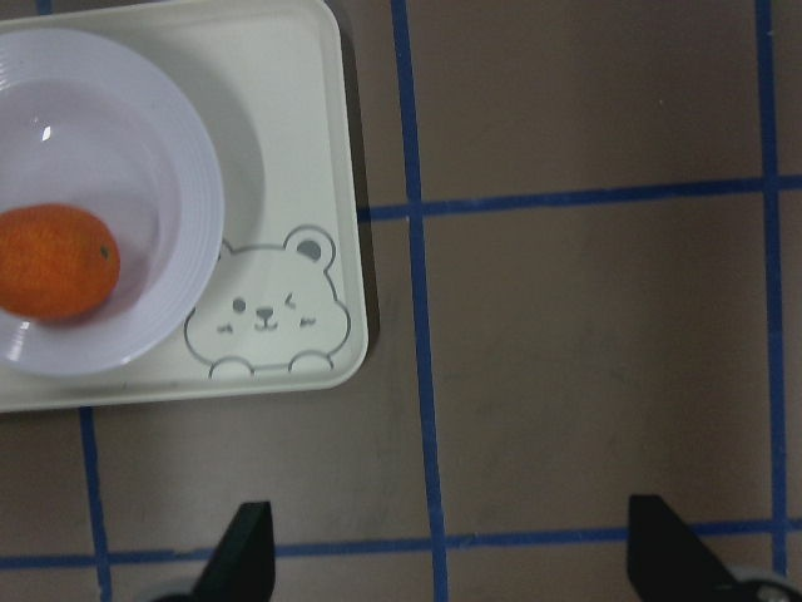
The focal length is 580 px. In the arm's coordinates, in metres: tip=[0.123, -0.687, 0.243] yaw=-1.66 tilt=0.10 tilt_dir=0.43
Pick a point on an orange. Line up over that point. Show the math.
Orange: at (59, 253)
Going straight down, the gripper lands at: (440, 383)
Error right in the image ~ -0.230 m
Error up in the image ~ 0.090 m
Image right, in the arm's axes = (cos(yaw), sin(yaw)) = (cos(-1.66), sin(-1.66)) = (-0.089, -0.996)
Image up, in the arm's axes = (-sin(yaw), cos(yaw)) = (0.996, -0.089)
Move = error right * image right + error up * image up = -0.230 * (-0.089, -0.996) + 0.090 * (0.996, -0.089) = (0.110, 0.221) m
Target = tip + move = (0.123, -0.687) + (0.110, 0.221) = (0.233, -0.466) m
Distance to move = sqrt(0.110**2 + 0.221**2) = 0.247 m
Already lined up (within 0.02 m)? 0.247 >= 0.02, so no
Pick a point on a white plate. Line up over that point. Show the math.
White plate: at (102, 137)
Going straight down, the gripper lands at: (440, 383)
Error right in the image ~ -0.225 m
Error up in the image ~ 0.172 m
Image right, in the arm's axes = (cos(yaw), sin(yaw)) = (cos(-1.66), sin(-1.66)) = (-0.089, -0.996)
Image up, in the arm's axes = (-sin(yaw), cos(yaw)) = (0.996, -0.089)
Move = error right * image right + error up * image up = -0.225 * (-0.089, -0.996) + 0.172 * (0.996, -0.089) = (0.191, 0.209) m
Target = tip + move = (0.123, -0.687) + (0.191, 0.209) = (0.314, -0.478) m
Distance to move = sqrt(0.191**2 + 0.209**2) = 0.283 m
Already lined up (within 0.02 m)? 0.283 >= 0.02, so no
